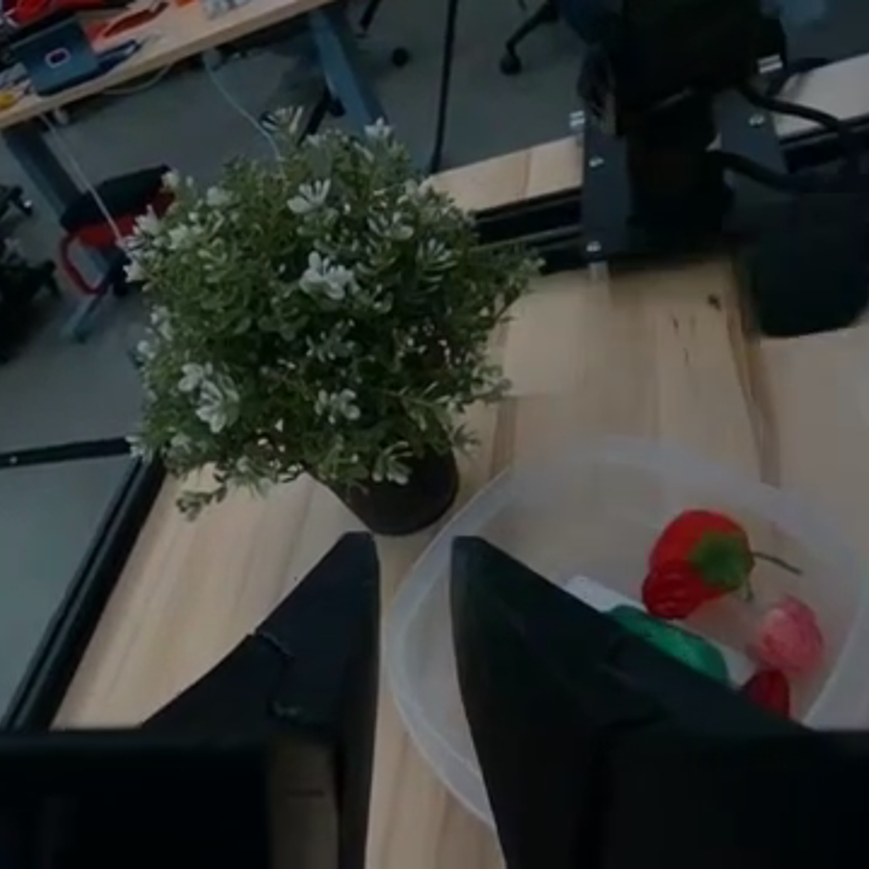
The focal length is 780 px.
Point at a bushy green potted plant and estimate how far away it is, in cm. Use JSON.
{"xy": [331, 293], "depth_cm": 30.3}
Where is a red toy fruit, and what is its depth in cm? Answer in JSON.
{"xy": [703, 558], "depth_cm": 31.6}
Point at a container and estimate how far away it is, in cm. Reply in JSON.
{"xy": [573, 510], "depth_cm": 40.7}
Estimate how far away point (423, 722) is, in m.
0.340
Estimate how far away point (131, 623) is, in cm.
48.9
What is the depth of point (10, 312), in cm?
301.1
